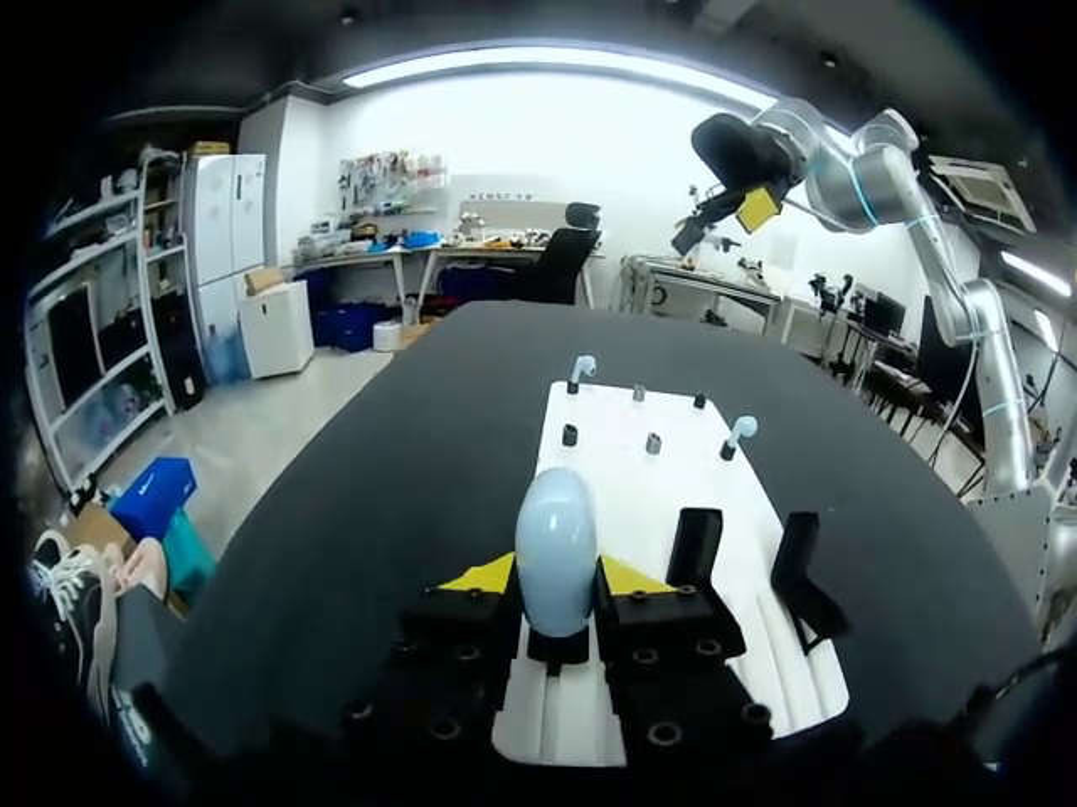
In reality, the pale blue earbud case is 0.9 inches wide.
